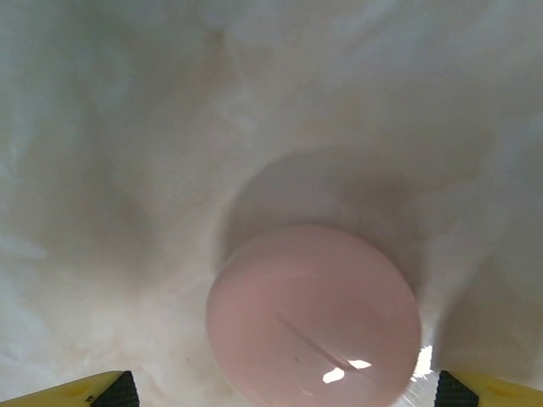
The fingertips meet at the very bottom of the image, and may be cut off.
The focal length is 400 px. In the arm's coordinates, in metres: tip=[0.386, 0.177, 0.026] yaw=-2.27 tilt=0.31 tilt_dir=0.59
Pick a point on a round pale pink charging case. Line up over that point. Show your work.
Round pale pink charging case: at (315, 327)
Where the gripper would land: (287, 390)
Offset right in the image ≈ 0.007 m
Offset up in the image ≈ 0.020 m
Image right, in the arm's axes = (cos(yaw), sin(yaw)) = (cos(-2.27), sin(-2.27)) = (-0.644, -0.765)
Image up, in the arm's axes = (-sin(yaw), cos(yaw)) = (0.765, -0.644)
Move = offset right × image right + offset up × image up = 0.007 × (-0.644, -0.765) + 0.020 × (0.765, -0.644) = (0.011, -0.018) m
Target = tip + move = (0.386, 0.177) + (0.011, -0.018) = (0.397, 0.159) m
Distance to move = √(0.011² + (-0.018)²) = 0.021 m
Already lined up (within 0.02 m)? 0.021 ≥ 0.02, so no
